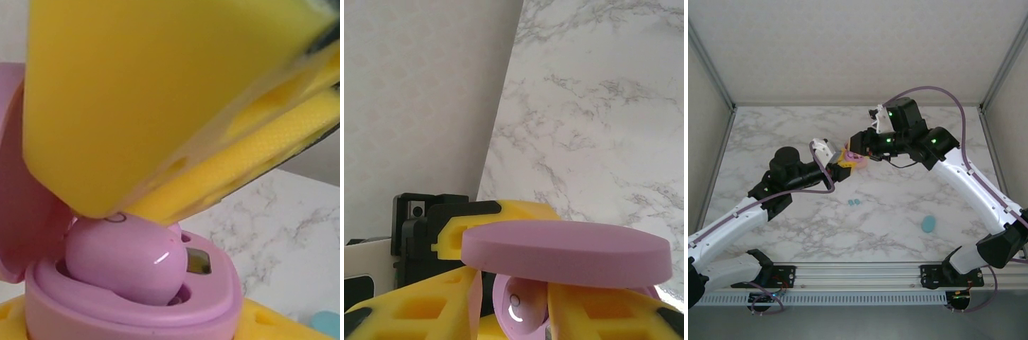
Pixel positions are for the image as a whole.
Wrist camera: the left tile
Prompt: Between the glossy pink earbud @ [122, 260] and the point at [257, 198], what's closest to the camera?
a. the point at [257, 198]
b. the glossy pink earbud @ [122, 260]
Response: b

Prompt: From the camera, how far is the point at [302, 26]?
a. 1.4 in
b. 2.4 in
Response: a

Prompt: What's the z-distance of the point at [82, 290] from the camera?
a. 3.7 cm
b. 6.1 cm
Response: b

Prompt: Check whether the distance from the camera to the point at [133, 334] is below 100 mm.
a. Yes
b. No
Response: a

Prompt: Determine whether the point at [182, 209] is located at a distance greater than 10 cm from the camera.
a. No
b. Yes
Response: a

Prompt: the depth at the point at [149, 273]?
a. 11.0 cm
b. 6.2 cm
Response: b

